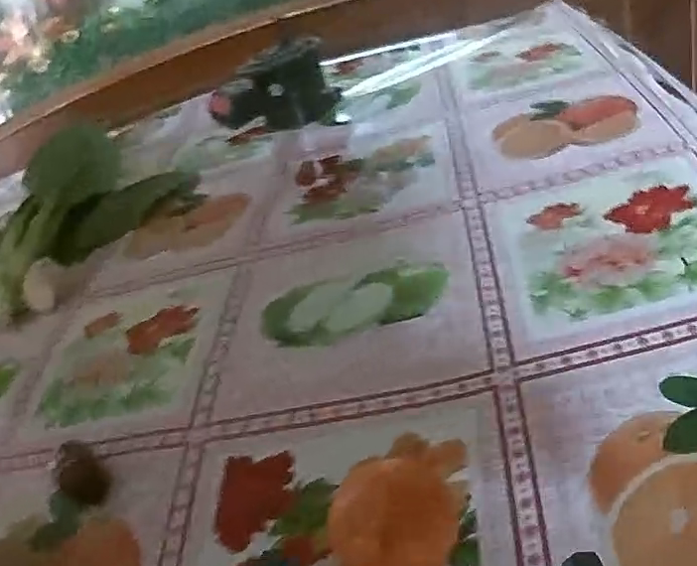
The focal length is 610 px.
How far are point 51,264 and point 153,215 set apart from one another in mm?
84

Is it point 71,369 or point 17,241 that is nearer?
point 71,369

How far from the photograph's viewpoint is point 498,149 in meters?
0.34

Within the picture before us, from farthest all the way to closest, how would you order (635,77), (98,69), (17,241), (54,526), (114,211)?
1. (98,69)
2. (114,211)
3. (17,241)
4. (635,77)
5. (54,526)

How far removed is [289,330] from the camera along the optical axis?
26.8 centimetres

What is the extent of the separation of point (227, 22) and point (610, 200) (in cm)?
113.1

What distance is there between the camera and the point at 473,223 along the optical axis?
0.29 meters

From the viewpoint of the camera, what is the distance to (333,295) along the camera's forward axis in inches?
10.98

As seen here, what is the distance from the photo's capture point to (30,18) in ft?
3.82

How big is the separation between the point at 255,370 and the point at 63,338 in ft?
0.48

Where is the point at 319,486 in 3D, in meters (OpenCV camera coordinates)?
(-0.011, 0.067, 0.196)

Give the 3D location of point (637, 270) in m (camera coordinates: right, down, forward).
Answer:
(0.112, -0.008, 0.221)

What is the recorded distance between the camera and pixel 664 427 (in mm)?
164

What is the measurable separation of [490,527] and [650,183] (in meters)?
0.19

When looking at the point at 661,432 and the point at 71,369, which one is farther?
the point at 71,369

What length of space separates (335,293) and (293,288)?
0.080 ft

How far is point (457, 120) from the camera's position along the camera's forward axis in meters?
0.39

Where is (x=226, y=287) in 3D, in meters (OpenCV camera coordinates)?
(-0.063, 0.001, 0.312)

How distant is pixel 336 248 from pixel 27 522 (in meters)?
0.20

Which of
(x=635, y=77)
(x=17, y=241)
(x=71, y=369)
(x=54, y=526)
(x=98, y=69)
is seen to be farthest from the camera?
(x=98, y=69)

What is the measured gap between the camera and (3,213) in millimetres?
571

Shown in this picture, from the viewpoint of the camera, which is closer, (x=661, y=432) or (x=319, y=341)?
(x=661, y=432)

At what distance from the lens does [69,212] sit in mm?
432
